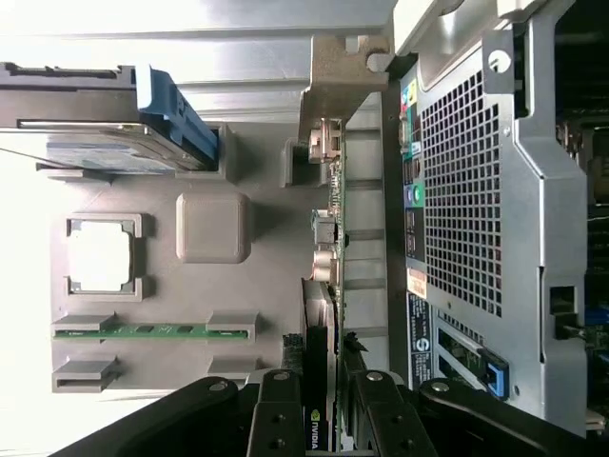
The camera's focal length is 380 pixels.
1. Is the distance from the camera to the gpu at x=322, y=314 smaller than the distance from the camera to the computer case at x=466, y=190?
yep
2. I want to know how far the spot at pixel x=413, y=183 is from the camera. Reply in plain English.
Estimated at 10.4 in.
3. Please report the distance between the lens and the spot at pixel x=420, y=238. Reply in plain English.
10.1 in or so.
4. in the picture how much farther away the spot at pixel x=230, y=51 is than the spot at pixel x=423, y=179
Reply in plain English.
Roughly 1.8 in farther from the camera.
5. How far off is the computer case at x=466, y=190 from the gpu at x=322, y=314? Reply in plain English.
Approximately 4.1 in.
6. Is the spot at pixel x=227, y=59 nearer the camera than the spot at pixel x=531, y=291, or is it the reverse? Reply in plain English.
The nearer one is the spot at pixel x=531, y=291.
